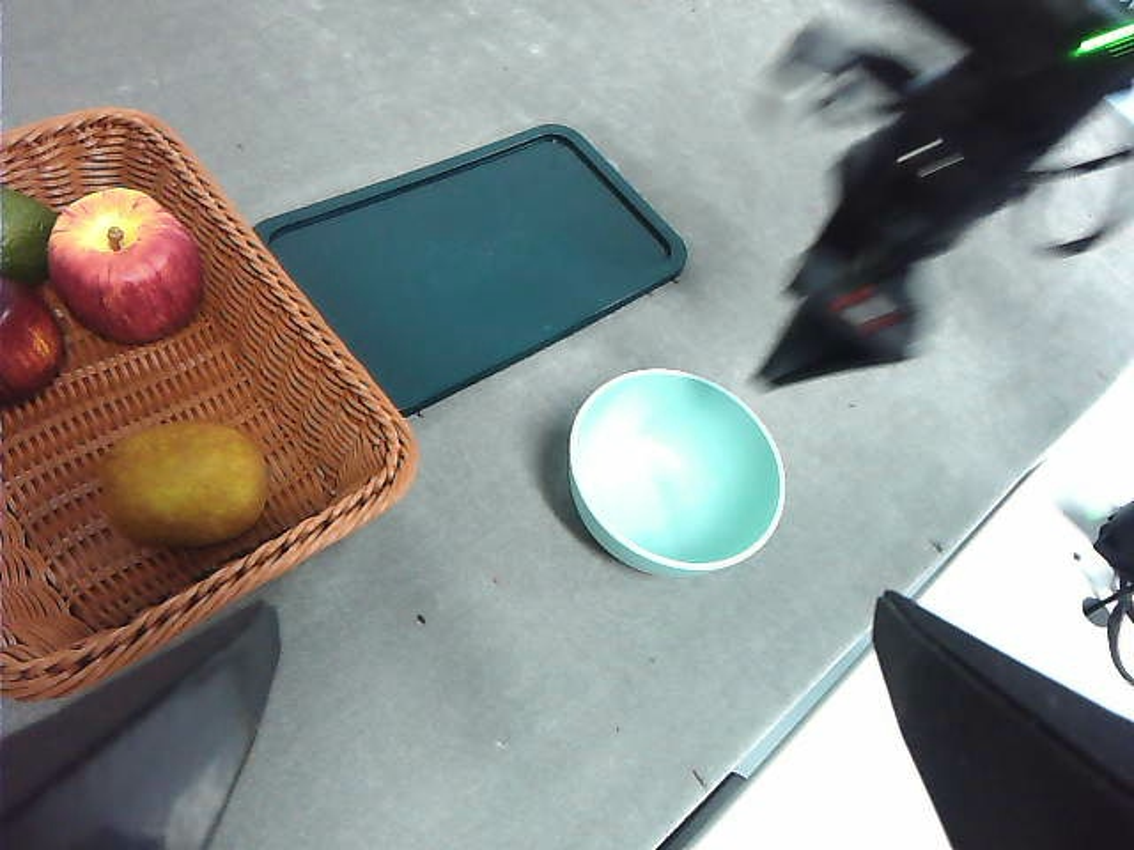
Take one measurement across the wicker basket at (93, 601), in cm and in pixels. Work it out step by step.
Physical span ≈ 19.3 cm
Edges: (22, 403), (390, 403)
Apparent span = 390 - 22 = 368 px
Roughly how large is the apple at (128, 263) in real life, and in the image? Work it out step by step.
Physical span ≈ 6.9 cm
Edges: (64, 303), (187, 229)
Apparent span = √((187 - 64)² + (303 - 229)²) = 144 px
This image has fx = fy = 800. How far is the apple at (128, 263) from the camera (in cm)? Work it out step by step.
Depth = focal length × physical span / apparent span = 800 × 6.9 / 144 = 38.3 cm
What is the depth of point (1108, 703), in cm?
47.9
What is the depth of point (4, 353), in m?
0.378
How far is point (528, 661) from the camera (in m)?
0.409
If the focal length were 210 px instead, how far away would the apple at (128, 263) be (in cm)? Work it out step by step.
Depth = focal length × physical span / apparent span = 210 × 6.9 / 144 = 10.1 cm
